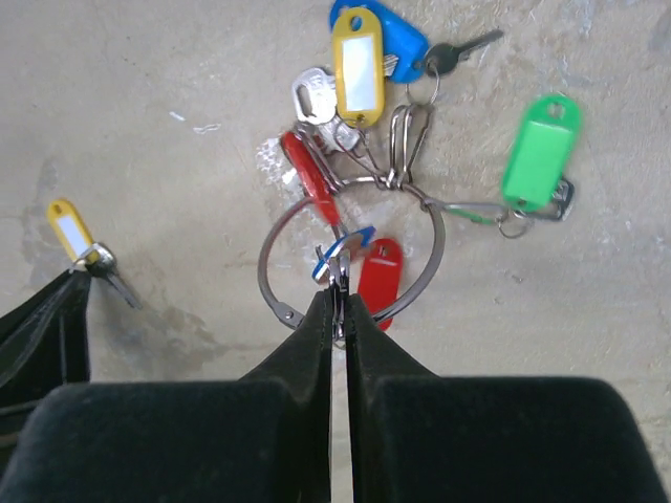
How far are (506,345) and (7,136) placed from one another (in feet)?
1.092

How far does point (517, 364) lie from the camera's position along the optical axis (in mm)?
217

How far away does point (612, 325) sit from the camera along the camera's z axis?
0.636 ft

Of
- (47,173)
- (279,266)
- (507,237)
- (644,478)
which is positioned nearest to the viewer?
(644,478)

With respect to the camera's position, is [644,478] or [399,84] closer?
[644,478]

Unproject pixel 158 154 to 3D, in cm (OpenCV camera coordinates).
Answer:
(-10.6, -5.9, 23.5)

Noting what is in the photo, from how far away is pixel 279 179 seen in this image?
218 millimetres

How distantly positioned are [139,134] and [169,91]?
0.034 m

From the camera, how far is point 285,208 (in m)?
0.223

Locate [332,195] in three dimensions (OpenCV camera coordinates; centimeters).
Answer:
(-0.5, -3.1, 20.9)

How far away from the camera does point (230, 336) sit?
272mm

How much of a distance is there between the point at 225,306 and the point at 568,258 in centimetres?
19.7

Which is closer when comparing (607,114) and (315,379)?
(315,379)

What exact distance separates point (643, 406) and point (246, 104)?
0.251m

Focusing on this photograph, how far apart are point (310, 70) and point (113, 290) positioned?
0.210 m

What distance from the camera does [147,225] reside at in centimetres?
25.8

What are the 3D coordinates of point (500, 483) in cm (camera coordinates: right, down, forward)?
(1.1, 1.6, 2.9)

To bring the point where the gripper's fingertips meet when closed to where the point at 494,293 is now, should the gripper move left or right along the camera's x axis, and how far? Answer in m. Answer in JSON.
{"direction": "right", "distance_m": 0.077}

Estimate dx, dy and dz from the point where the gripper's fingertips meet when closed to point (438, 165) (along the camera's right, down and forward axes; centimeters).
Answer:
(4.6, -5.8, 4.1)

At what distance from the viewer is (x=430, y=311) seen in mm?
221

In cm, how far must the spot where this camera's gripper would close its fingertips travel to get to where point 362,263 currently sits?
6.7

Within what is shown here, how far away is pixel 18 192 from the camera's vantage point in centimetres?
28.3

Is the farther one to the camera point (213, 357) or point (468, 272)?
point (213, 357)

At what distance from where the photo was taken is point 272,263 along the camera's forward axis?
0.786ft

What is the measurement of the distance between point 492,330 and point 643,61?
0.132 m

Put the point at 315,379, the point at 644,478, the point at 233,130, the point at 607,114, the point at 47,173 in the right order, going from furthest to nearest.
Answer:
the point at 47,173 > the point at 233,130 > the point at 607,114 > the point at 315,379 > the point at 644,478

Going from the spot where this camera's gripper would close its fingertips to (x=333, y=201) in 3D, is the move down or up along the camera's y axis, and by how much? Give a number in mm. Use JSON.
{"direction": "up", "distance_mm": 44}
